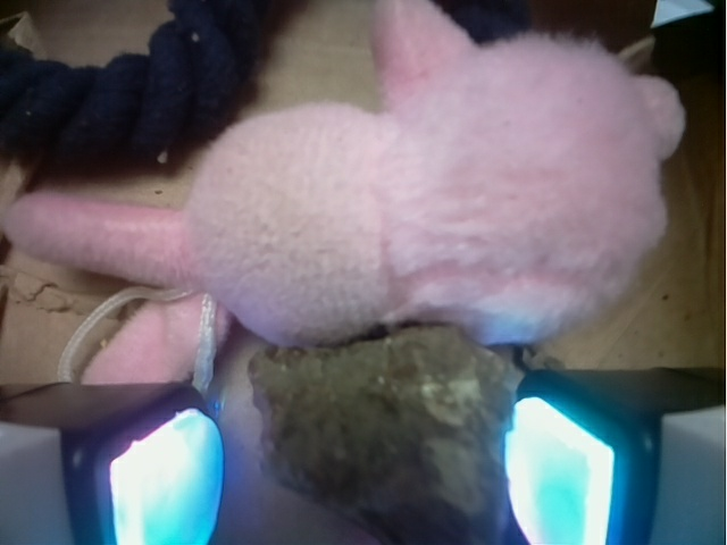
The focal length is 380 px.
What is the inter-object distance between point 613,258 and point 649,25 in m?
0.090

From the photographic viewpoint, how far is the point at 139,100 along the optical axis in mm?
63

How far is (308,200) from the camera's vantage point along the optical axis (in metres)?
0.043

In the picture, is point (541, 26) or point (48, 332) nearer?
point (48, 332)

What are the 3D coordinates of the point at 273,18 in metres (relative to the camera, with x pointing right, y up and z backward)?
(-0.017, 0.060, -0.083)

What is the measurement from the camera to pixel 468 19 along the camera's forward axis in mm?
74

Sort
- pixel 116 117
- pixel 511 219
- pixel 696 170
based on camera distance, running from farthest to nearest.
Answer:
1. pixel 696 170
2. pixel 116 117
3. pixel 511 219

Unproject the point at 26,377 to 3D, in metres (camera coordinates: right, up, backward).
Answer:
(-0.055, -0.017, -0.060)

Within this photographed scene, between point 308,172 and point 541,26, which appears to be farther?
point 541,26

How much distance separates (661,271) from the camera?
0.264ft

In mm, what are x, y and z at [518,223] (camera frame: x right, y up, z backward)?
(19, 6, -41)

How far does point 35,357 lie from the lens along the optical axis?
0.202 feet

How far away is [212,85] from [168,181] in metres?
0.020

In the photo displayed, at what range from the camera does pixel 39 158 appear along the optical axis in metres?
0.066

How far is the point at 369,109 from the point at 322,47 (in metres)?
0.019

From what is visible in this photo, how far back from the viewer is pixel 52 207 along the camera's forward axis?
0.161 ft

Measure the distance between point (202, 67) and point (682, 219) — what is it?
11.0 cm

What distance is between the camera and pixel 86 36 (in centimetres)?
7.4

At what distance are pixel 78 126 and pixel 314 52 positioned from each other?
0.051 metres

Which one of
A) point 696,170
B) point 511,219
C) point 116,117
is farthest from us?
point 696,170

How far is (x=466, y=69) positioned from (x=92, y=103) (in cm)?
6.0

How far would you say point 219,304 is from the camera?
0.053m

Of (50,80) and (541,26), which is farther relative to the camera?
(541,26)
